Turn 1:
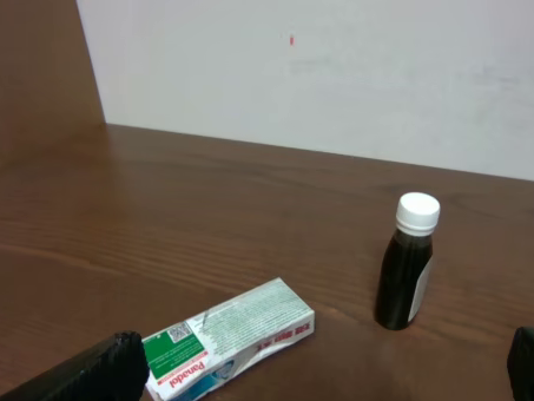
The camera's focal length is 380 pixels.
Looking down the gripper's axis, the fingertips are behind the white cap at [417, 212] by 169 mm.
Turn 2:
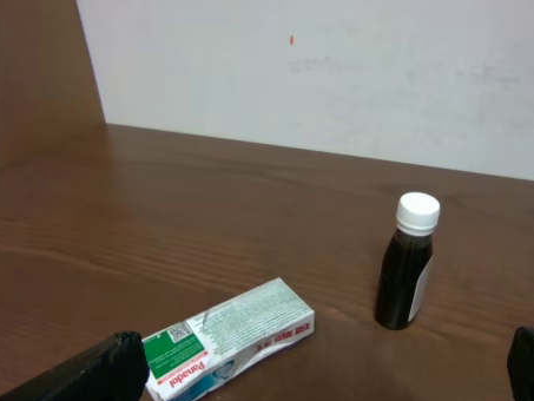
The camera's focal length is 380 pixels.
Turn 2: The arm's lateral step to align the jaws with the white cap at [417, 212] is 69 mm right.
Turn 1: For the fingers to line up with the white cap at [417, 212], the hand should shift 69 mm right.
